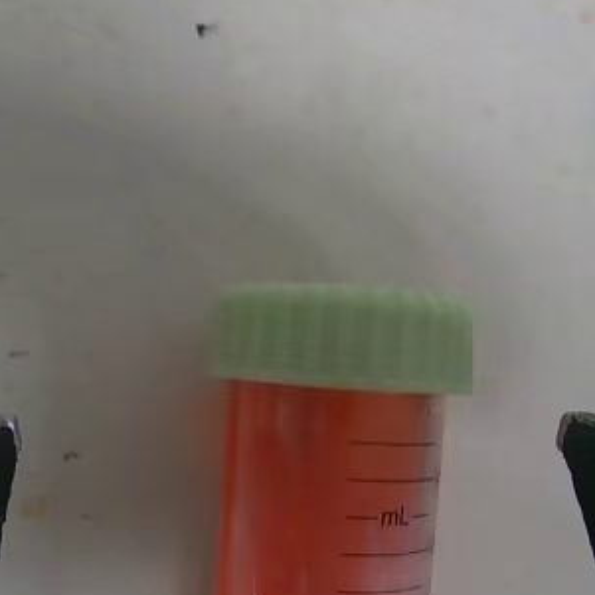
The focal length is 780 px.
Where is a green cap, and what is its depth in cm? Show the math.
Position in the image: (291, 333)
Endpoints: (218, 327), (470, 345)
Apparent span = sqrt((470 - 218)^2 + (345 - 327)^2) = 253 px
Real span: about 3.6 cm
Depth = focal length * real span / apparent span = 780 * 3.6 / 253 = 11.1 cm
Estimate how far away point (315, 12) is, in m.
0.120
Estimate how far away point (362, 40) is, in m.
0.121
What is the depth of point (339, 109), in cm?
12.0
